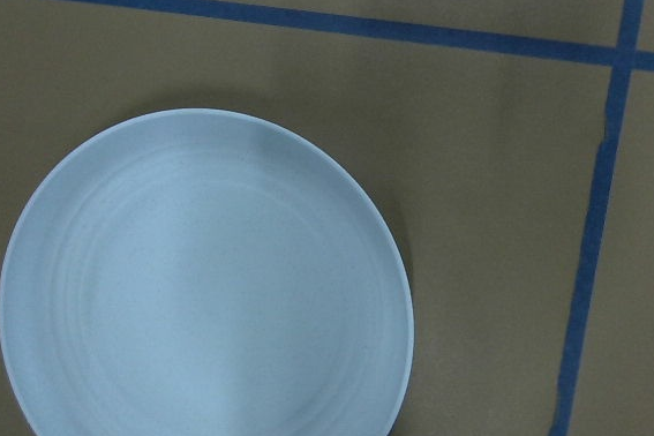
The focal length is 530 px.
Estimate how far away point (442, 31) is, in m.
0.29
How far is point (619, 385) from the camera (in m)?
0.29
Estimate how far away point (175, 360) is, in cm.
30.2
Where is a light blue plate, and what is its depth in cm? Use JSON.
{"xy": [204, 306], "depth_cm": 30.1}
